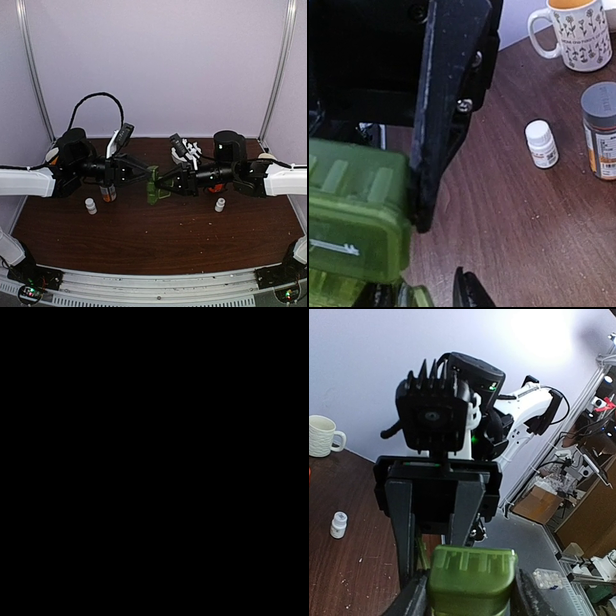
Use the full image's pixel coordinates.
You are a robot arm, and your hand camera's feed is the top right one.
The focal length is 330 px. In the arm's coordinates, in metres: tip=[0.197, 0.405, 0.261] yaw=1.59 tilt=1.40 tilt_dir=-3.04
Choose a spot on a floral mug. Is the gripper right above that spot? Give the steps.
Floral mug: pixel (576, 28)
Where the gripper would land: (423, 286)
Offset right in the picture ≈ 0.185 m
Offset up in the picture ≈ 0.372 m
Picture right, in the arm's axes = (cos(yaw), sin(yaw)) = (cos(1.59), sin(1.59)) = (-0.019, 1.000)
Picture up, in the arm's axes = (-sin(yaw), cos(yaw)) = (-1.000, -0.019)
Move = offset right × picture right + offset up × picture up = 0.185 × (-0.019, 1.000) + 0.372 × (-1.000, -0.019) = (-0.376, 0.178) m
New position = tip + move = (0.197, 0.405) + (-0.376, 0.178) = (-0.179, 0.583) m
Length of the move = √((-0.376)² + 0.178²) = 0.416 m
Lined up (within 0.02 m)? 0.416 ≥ 0.02, so no
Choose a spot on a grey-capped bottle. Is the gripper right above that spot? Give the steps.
Grey-capped bottle: pixel (606, 131)
Where the gripper would land: (423, 286)
Offset right in the picture ≈ 0.128 m
Offset up in the picture ≈ 0.175 m
Picture right, in the arm's axes = (cos(yaw), sin(yaw)) = (cos(1.59), sin(1.59)) = (-0.019, 1.000)
Picture up, in the arm's axes = (-sin(yaw), cos(yaw)) = (-1.000, -0.019)
Move = offset right × picture right + offset up × picture up = 0.128 × (-0.019, 1.000) + 0.175 × (-1.000, -0.019) = (-0.177, 0.125) m
New position = tip + move = (0.197, 0.405) + (-0.177, 0.125) = (0.020, 0.530) m
Length of the move = √((-0.177)² + 0.125²) = 0.217 m
Lined up (within 0.02 m)? 0.217 ≥ 0.02, so no
